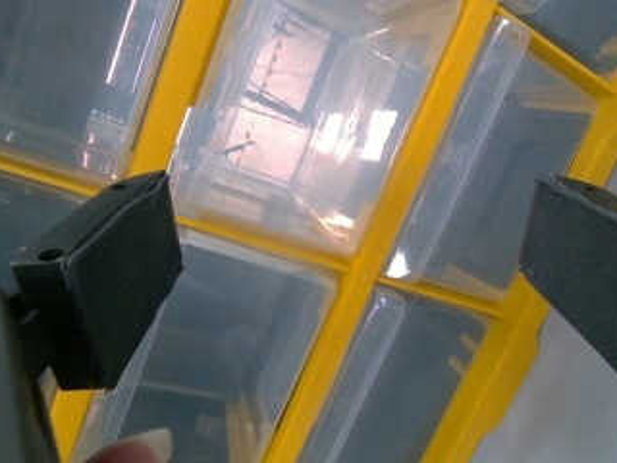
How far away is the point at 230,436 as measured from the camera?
195 mm

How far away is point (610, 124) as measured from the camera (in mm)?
193

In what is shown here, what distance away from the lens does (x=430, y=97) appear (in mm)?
165

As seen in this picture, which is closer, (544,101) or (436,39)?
(436,39)

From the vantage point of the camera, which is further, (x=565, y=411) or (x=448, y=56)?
(x=565, y=411)

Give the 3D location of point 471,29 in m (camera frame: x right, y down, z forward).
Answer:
(0.064, -0.079, 0.160)

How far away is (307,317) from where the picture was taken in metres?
0.184

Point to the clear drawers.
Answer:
(303, 124)

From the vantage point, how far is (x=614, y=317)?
7.2 cm

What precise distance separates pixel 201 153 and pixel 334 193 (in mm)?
53

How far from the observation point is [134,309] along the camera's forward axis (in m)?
0.084

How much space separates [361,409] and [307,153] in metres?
0.131

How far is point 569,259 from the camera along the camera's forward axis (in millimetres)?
83

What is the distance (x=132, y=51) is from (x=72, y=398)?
0.414ft

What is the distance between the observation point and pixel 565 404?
0.197m

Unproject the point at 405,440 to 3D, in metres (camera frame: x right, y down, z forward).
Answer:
(0.054, 0.116, 0.228)

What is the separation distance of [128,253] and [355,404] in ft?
0.479

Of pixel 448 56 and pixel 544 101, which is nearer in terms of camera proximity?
pixel 448 56
